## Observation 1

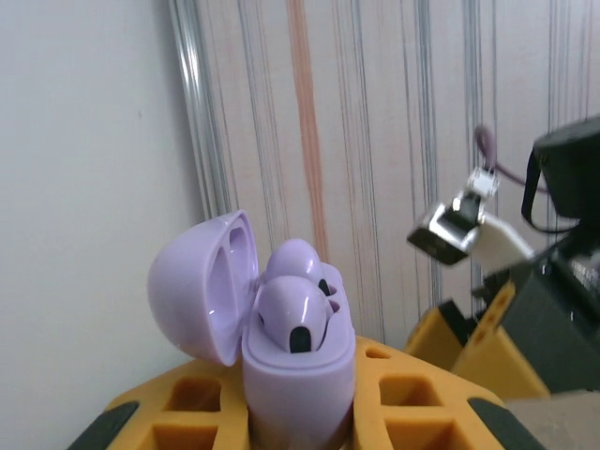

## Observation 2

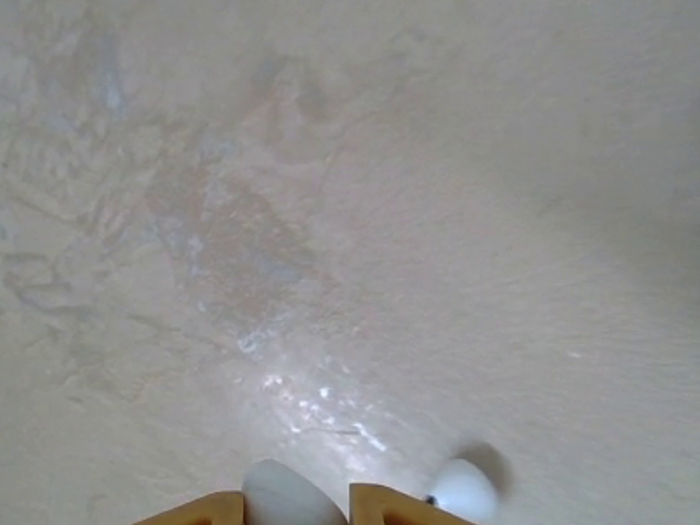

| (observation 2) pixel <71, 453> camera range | 24.7 centimeters. |
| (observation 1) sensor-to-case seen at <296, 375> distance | 5.5 centimeters. |
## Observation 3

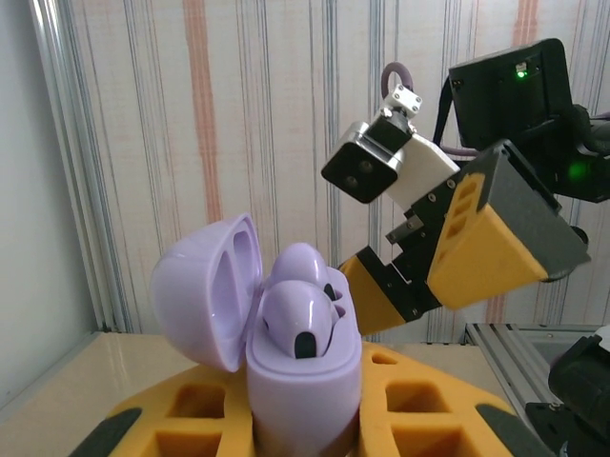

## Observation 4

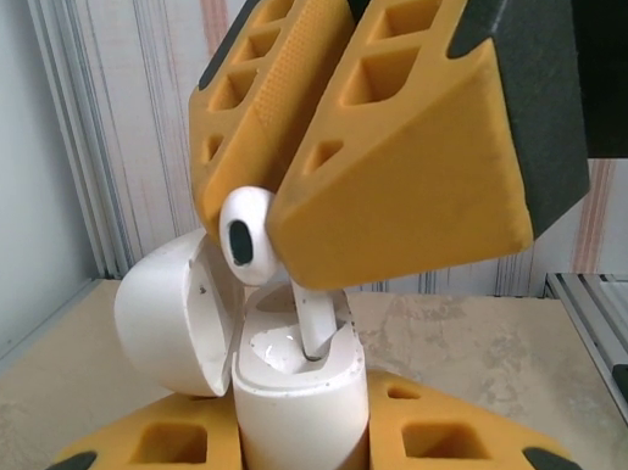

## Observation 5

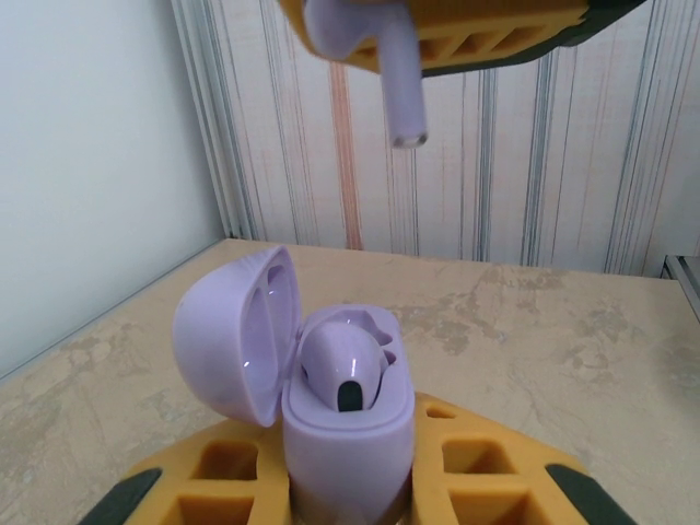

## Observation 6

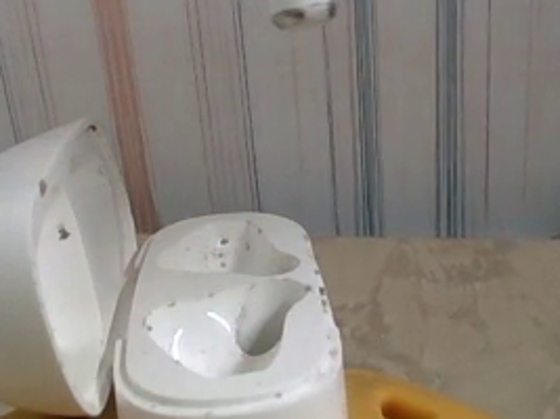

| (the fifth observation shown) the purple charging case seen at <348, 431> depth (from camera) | 5.5 centimeters. |
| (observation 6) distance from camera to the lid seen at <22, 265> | 6.5 centimeters. |
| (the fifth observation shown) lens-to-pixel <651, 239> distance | 58.7 centimeters. |
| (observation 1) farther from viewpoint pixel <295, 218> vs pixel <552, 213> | Pixel <295, 218>. |
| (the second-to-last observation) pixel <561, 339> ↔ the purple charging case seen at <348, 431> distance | 46.3 centimeters. |
